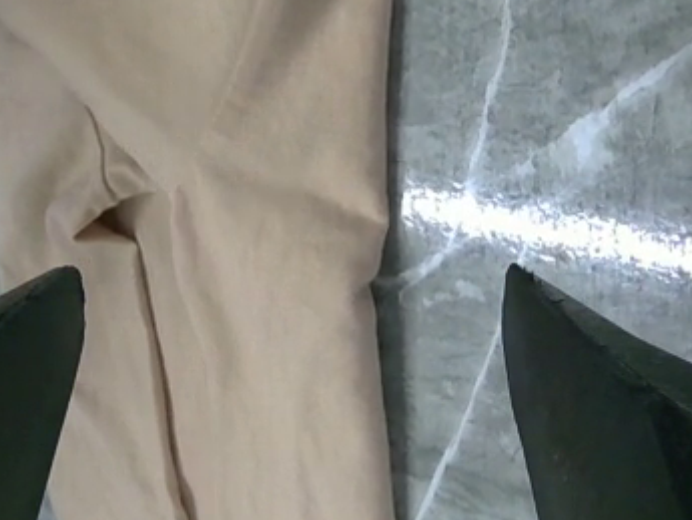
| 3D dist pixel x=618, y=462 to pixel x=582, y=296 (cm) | 11.2 |
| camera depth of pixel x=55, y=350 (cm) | 13.3 |
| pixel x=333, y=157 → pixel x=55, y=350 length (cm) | 11.2 |
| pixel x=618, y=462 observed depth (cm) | 9.2 |
